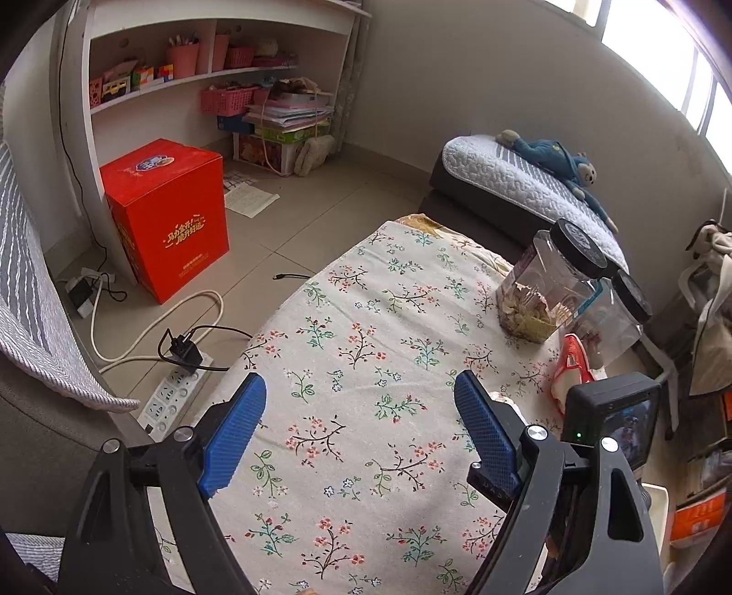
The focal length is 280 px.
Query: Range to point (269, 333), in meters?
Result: The depth is 0.295 m.
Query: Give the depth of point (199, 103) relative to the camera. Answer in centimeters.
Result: 77.9 cm, roughly.
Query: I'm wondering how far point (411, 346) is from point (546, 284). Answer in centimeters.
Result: Best guess: 19.1 cm.
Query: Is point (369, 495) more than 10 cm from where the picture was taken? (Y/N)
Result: Y
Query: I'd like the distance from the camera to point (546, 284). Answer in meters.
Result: Approximately 0.301 m.
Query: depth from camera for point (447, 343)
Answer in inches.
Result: The depth is 13.1 in.
